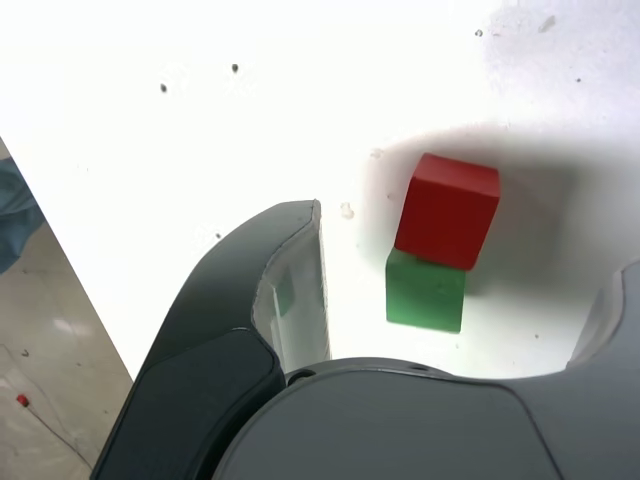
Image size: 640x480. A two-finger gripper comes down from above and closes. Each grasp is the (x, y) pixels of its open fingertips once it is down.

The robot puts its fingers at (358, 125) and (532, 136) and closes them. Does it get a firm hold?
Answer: No

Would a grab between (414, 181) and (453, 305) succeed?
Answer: No

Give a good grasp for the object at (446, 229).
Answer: [[380, 224], [496, 249]]

